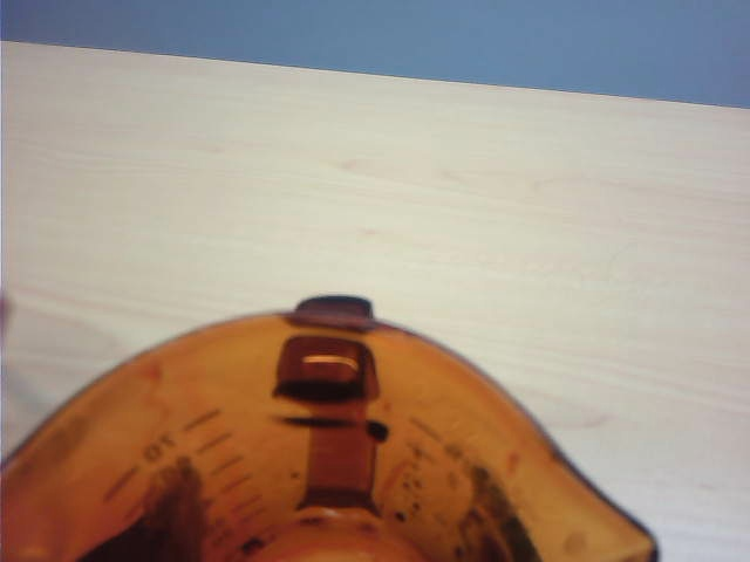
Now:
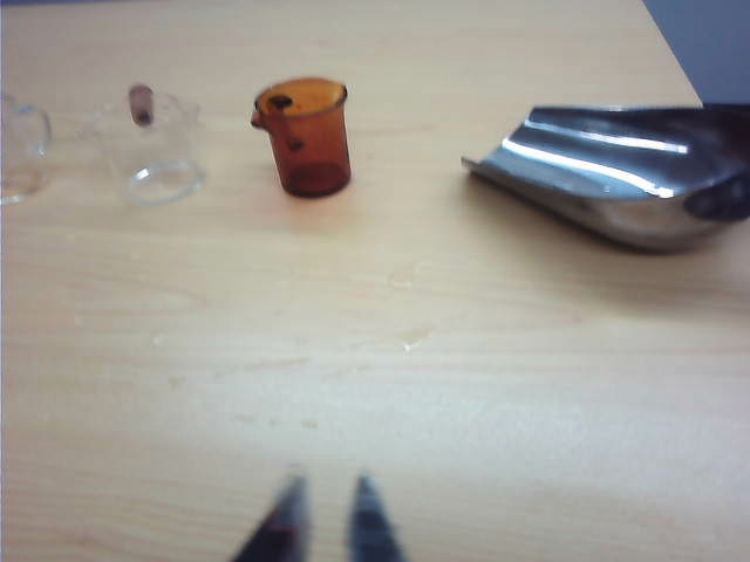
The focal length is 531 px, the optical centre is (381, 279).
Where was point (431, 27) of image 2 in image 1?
[507, 166]
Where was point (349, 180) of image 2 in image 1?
out of view
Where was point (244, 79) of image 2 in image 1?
[212, 232]
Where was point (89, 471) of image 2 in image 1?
out of view
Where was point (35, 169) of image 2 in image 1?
out of view
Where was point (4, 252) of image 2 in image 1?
out of view
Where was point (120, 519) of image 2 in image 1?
out of view
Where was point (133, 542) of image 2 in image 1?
out of view
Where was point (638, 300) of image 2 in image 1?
out of view
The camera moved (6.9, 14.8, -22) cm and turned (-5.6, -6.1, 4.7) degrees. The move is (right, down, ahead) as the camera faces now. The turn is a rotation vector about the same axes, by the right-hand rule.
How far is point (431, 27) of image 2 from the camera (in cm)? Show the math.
In image 1: (507, 166)
Lens distortion: small
Without the rotation = (507, 166) rotated by (5.6, 6.1, -4.7) degrees = (560, 93)
Parallax in x = 560 − 431 = 129 px
Pixels from centre = 560 − 381 = 179 px
Depth = (focal length × move right − pixels from centre × move ahead) / parallax = (531 × 6.9 − 179 × (-22)) / 129 = (3663.9 − (-3938)) / 129 = 7601.9 / 129 = 58.9 cm
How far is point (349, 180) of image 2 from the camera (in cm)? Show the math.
In image 1: out of view, so can't triangulate
Depth ≈ 37.8 cm
